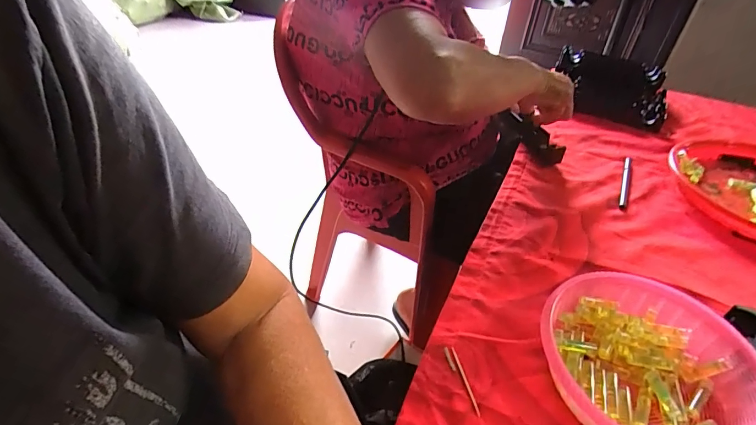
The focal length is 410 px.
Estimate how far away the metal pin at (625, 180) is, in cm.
60.6
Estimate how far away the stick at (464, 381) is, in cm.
35.2
